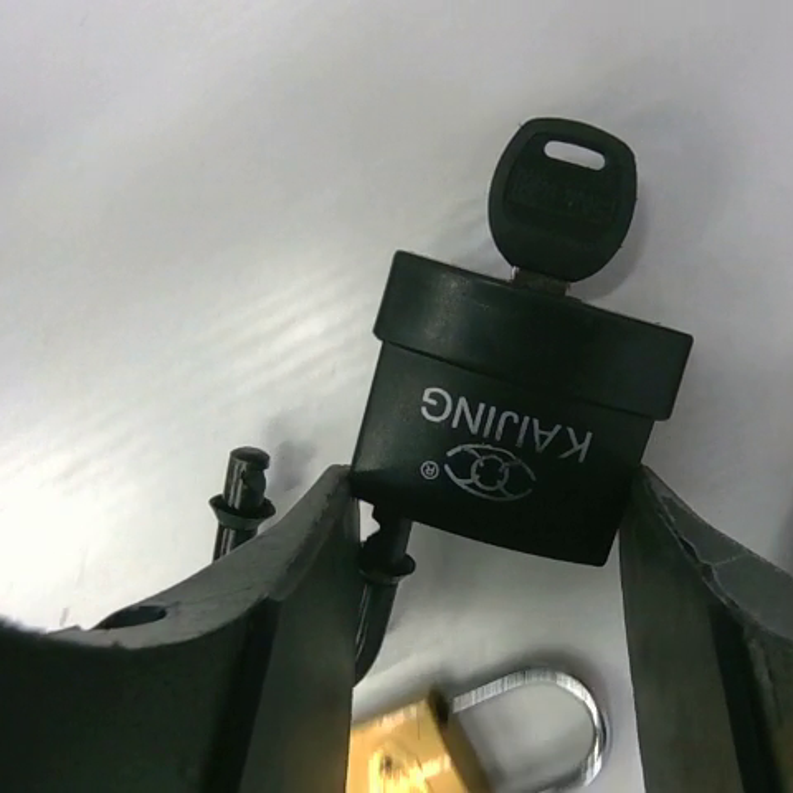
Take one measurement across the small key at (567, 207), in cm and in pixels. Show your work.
Real span ~ 2.6 cm
Endpoints: (491, 190), (630, 221)
Span in pixels = sqrt((630 - 491)**2 + (221 - 190)**2) = 142 px
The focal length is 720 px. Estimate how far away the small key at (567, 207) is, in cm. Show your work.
Depth = focal length * real span / span in pixels = 720 * 2.6 / 142 = 13.2 cm
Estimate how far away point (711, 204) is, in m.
0.144
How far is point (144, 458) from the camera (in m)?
0.167
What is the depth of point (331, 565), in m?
0.107
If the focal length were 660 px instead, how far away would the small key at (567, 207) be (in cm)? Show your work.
Depth = focal length * real span / span in pixels = 660 * 2.6 / 142 = 12.1 cm
